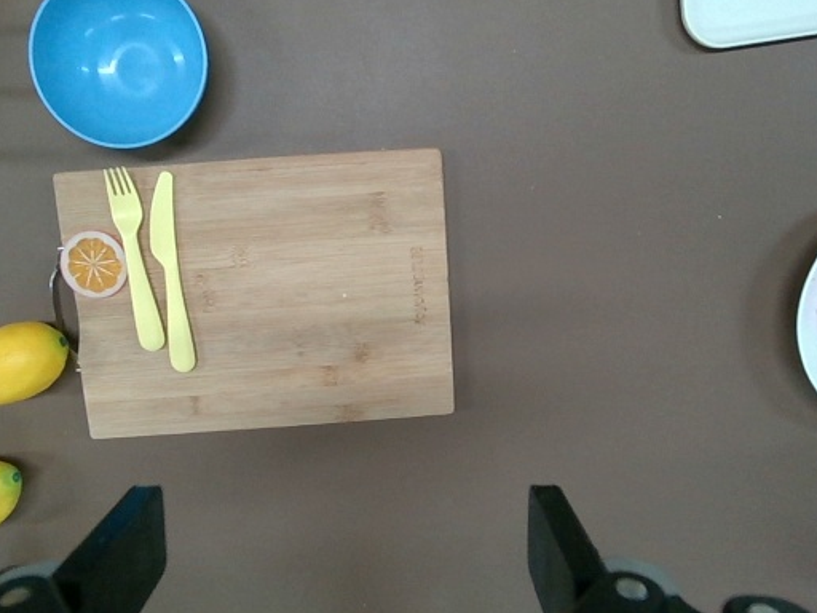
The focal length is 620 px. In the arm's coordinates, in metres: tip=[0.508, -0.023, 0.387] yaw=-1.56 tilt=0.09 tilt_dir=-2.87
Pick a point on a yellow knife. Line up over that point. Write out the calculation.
Yellow knife: pixel (163, 209)
Going straight down, the gripper lands at: (364, 262)
Offset right in the picture ≈ -0.169 m
Offset up in the picture ≈ 0.049 m
Picture right, in the arm's axes = (cos(yaw), sin(yaw)) = (cos(-1.56), sin(-1.56)) = (0.011, -1.000)
Picture up, in the arm's axes = (-sin(yaw), cos(yaw)) = (1.000, 0.011)
Move = offset right × picture right + offset up × picture up = -0.169 × (0.011, -1.000) + 0.049 × (1.000, 0.011) = (0.047, 0.170) m
New position = tip + move = (0.508, -0.023) + (0.047, 0.170) = (0.555, 0.147) m
Distance to move = √(0.047² + 0.170²) = 0.176 m
Already lined up (within 0.02 m)? 0.176 ≥ 0.02, so no
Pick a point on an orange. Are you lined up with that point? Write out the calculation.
Orange: pixel (91, 262)
Going straight down, the gripper lands at: (364, 262)
Offset right in the picture ≈ -0.233 m
Offset up in the picture ≈ 0.006 m
Picture right, in the arm's axes = (cos(yaw), sin(yaw)) = (cos(-1.56), sin(-1.56)) = (0.011, -1.000)
Picture up, in the arm's axes = (-sin(yaw), cos(yaw)) = (1.000, 0.011)
Move = offset right × picture right + offset up × picture up = -0.233 × (0.011, -1.000) + 0.006 × (1.000, 0.011) = (0.003, 0.233) m
New position = tip + move = (0.508, -0.023) + (0.003, 0.233) = (0.511, 0.210) m
Distance to move = √(0.003² + 0.233²) = 0.233 m
Lined up (within 0.02 m)? 0.233 ≥ 0.02, so no
